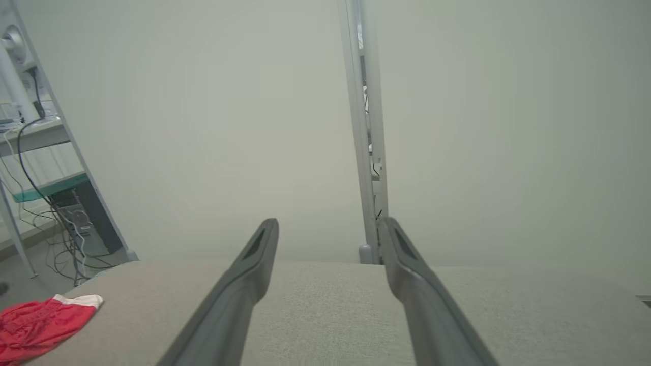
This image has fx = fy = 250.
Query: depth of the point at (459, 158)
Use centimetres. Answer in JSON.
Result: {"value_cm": 60.3}
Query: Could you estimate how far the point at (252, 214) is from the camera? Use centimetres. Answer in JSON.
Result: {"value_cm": 80.2}
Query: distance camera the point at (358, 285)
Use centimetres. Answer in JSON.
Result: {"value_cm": 40.2}
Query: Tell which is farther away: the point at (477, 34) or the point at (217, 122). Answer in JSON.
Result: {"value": "point at (217, 122)"}
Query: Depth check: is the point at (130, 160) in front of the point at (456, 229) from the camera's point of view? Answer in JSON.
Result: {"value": false}
